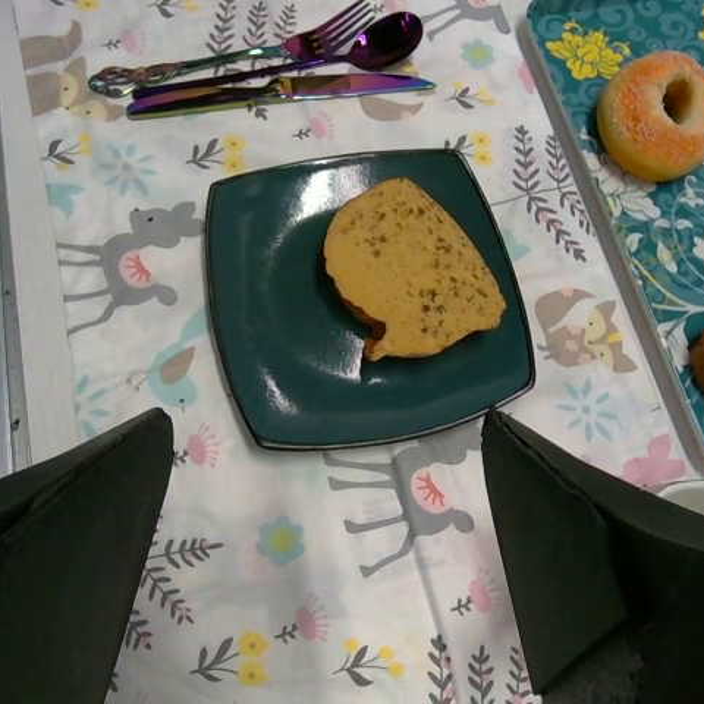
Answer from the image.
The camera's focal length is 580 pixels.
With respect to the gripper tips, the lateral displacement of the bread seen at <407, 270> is 38 mm to the right.
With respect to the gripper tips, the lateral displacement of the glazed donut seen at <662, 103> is 218 mm to the right.
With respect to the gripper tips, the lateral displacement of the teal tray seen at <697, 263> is 245 mm to the right.
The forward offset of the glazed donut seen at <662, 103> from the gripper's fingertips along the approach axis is 304 mm.
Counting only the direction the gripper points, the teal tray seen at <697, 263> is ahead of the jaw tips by 222 mm.
